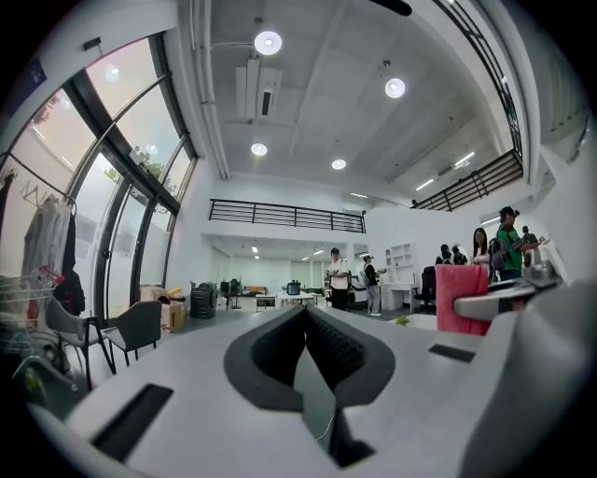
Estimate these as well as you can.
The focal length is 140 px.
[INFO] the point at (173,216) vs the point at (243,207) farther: the point at (243,207)
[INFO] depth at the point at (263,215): 4.51 meters
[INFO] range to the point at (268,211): 4.59 meters
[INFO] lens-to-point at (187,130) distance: 2.41 meters
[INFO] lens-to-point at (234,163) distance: 4.47 meters
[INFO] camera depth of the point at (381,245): 4.43 meters
